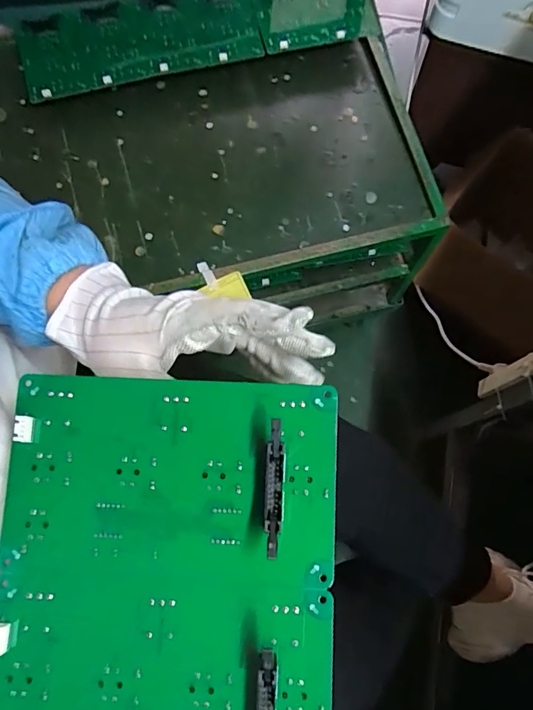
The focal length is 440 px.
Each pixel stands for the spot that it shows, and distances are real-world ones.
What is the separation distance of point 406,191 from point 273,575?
2.385 ft

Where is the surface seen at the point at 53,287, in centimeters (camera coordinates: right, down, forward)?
(-14.2, -4.0, 29.7)

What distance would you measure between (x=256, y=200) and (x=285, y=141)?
0.126 metres

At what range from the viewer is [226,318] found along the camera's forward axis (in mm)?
236

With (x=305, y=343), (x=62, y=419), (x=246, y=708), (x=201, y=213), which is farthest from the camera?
(x=201, y=213)

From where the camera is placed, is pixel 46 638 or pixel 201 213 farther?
pixel 201 213

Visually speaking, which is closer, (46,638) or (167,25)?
(46,638)

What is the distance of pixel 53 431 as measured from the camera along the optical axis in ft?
0.726

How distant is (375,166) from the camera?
0.815 m

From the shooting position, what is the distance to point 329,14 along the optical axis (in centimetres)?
89.9

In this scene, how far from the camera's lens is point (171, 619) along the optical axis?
196mm

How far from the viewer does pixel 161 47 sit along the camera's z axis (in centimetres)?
84.6

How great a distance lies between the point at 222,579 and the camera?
201 mm

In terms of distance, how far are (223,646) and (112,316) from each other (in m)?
0.192

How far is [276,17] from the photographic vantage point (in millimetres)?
924

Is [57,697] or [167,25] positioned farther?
[167,25]

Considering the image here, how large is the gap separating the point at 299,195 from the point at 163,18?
15.58 inches

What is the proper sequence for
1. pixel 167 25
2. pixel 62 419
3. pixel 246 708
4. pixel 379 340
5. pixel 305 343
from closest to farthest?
pixel 246 708 < pixel 62 419 < pixel 305 343 < pixel 167 25 < pixel 379 340

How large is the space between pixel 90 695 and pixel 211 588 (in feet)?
0.249

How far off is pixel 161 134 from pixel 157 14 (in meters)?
0.218

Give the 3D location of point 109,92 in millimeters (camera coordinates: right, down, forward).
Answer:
(-273, -436, 824)

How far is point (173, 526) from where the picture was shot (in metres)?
0.208

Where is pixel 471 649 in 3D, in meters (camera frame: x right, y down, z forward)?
(0.312, 0.456, 0.618)
